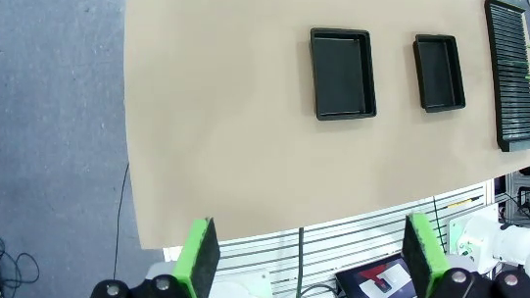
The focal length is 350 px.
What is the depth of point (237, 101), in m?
0.661
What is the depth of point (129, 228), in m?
1.327
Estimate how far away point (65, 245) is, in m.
1.204
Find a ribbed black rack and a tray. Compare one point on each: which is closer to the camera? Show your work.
Ribbed black rack: pixel (503, 11), depth ≈ 96.0 cm
Tray: pixel (340, 51), depth ≈ 75.2 cm
Comparison: 75.2 < 96.0
Closer: tray
